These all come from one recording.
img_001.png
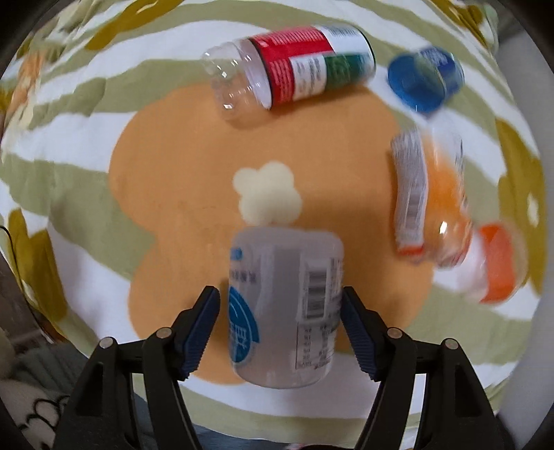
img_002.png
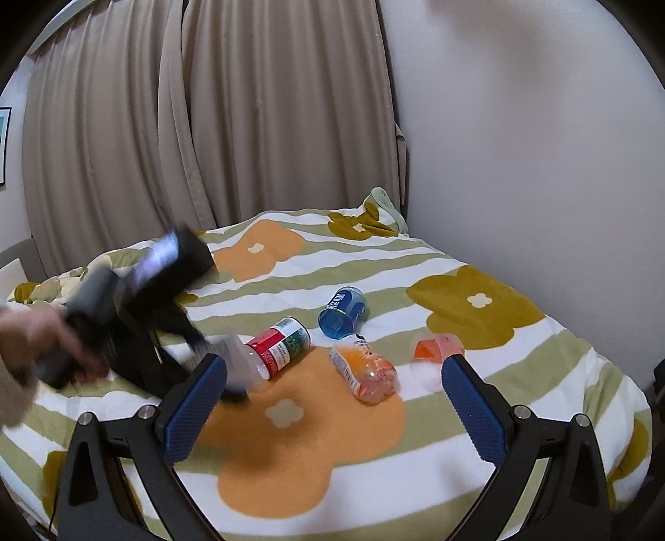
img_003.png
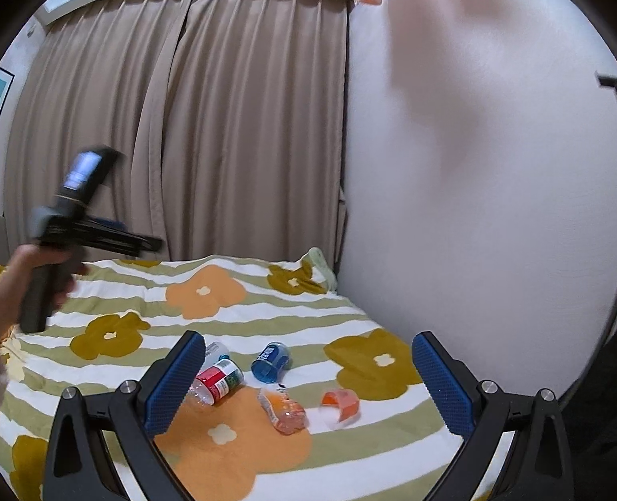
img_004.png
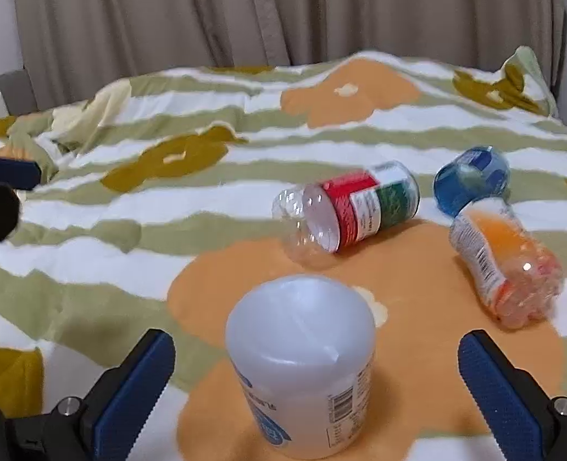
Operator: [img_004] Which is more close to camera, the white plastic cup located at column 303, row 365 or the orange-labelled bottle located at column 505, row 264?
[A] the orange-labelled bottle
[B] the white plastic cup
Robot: B
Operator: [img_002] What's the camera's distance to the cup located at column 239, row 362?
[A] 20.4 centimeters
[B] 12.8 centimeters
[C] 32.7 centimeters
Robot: A
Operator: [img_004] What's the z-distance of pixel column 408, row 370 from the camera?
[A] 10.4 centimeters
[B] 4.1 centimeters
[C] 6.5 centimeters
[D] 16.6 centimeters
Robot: D
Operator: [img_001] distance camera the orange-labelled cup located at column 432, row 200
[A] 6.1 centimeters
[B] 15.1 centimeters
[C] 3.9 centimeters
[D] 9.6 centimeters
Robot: D
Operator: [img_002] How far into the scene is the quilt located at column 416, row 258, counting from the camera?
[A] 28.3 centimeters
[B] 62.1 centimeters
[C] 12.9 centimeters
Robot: B
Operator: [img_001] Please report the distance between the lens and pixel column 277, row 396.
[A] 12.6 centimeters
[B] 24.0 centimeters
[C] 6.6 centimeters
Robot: A
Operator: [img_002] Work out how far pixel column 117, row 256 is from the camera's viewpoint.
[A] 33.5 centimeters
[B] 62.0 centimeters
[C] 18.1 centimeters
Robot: B
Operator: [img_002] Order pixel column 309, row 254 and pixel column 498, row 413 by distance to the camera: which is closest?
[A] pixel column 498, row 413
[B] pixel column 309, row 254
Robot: A
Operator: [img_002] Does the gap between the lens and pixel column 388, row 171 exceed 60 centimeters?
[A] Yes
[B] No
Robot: A
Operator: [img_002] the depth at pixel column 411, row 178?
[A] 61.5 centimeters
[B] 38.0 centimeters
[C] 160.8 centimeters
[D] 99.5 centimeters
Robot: D
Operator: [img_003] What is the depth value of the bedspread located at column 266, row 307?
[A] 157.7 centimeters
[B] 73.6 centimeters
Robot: B
